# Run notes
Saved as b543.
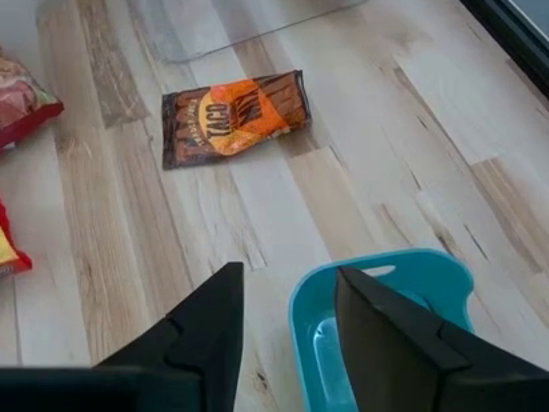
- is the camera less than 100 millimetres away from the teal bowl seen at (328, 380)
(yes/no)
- no
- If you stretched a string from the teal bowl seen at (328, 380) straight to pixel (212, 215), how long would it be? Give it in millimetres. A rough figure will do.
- about 140 millimetres
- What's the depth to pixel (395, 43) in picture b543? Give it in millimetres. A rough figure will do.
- about 406 millimetres
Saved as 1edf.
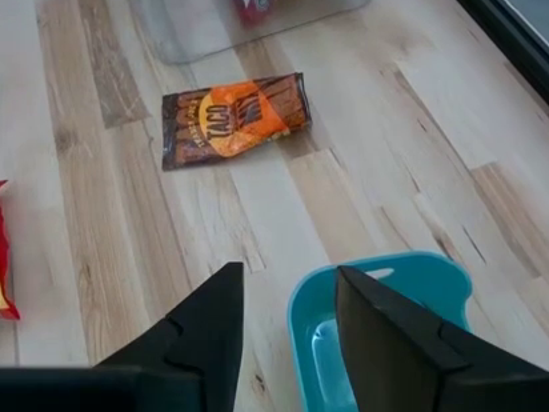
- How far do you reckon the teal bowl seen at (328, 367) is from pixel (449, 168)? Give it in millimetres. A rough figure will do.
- about 181 millimetres
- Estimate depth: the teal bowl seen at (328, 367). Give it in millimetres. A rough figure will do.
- about 274 millimetres
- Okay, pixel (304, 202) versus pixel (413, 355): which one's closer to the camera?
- pixel (413, 355)
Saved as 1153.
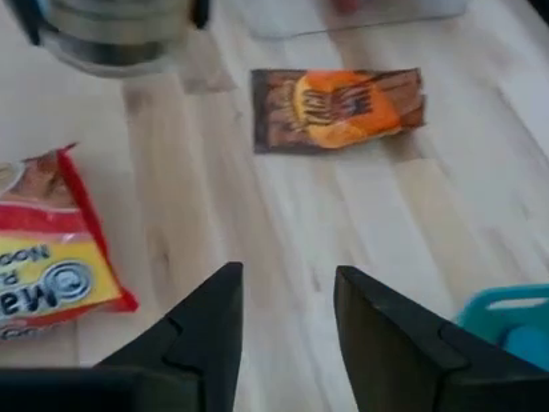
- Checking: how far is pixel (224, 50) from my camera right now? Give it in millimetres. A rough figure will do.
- about 345 millimetres
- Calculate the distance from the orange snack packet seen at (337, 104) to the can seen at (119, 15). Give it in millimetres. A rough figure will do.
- about 208 millimetres
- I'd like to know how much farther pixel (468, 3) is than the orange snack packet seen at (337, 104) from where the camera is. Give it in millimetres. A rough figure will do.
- about 101 millimetres
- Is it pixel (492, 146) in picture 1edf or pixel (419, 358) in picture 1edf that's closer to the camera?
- pixel (419, 358) in picture 1edf
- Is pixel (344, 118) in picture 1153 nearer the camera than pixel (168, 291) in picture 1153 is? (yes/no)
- no
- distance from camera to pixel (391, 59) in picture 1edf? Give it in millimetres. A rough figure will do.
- about 401 millimetres
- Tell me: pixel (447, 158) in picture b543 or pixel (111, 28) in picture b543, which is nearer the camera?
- pixel (447, 158) in picture b543
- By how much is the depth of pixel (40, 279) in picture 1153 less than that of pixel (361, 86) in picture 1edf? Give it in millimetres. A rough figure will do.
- 188 millimetres
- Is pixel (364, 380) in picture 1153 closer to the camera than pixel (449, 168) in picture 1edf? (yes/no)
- yes
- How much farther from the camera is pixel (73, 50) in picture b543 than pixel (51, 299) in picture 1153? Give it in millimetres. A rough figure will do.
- 213 millimetres
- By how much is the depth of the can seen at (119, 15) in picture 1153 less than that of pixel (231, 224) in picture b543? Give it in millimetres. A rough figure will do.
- 181 millimetres
